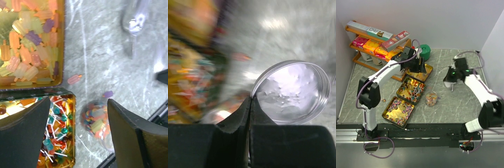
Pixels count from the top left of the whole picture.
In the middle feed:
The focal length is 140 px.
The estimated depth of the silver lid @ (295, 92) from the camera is 6 in.
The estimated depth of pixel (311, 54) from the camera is 9 in.
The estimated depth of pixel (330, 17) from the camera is 8 in.
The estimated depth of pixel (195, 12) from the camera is 11 in.
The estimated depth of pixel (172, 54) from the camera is 14 in.
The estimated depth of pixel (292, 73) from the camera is 5 in.
